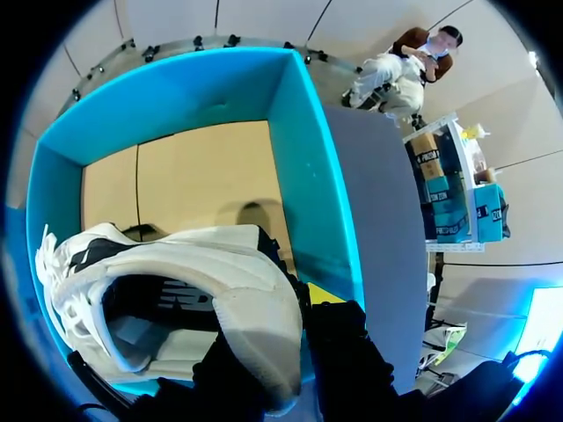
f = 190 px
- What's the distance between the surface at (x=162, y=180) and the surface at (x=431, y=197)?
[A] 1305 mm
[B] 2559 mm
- [A] 1305 mm
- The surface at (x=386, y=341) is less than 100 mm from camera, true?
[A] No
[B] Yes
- [A] No
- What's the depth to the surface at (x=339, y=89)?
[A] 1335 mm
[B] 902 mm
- [A] 1335 mm
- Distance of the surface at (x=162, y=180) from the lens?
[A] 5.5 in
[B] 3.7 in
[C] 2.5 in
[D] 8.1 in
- [D] 8.1 in
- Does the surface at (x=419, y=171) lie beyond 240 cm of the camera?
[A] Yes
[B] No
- [B] No
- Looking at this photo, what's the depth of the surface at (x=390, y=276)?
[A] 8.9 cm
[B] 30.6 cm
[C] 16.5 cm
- [B] 30.6 cm
